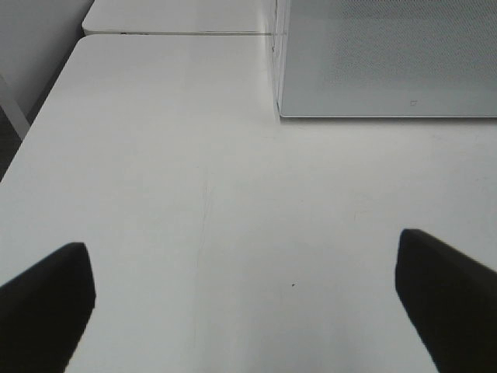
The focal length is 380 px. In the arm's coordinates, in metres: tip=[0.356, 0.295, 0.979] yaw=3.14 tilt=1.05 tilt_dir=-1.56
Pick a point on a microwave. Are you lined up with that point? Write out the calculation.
Microwave: at (351, 57)
Going straight down, the gripper lands: below the picture
Error right in the picture ≈ 0.120 m
Error up in the picture ≈ 0.328 m
Picture right, in the arm's axes = (cos(yaw), sin(yaw)) = (cos(3.14), sin(3.14)) = (-1.000, 0.002)
Picture up, in the arm's axes = (-sin(yaw), cos(yaw)) = (-0.002, -1.000)
Move = error right * picture right + error up * picture up = 0.120 * (-1.000, 0.002) + 0.328 * (-0.002, -1.000) = (-0.121, -0.328) m
New position = tip + move = (0.356, 0.295) + (-0.121, -0.328) = (0.235, -0.033) m
Length of the move = sqrt((-0.121)^2 + (-0.328)^2) = 0.350 m
Lined up (within 0.02 m)? 0.350 >= 0.02, so no
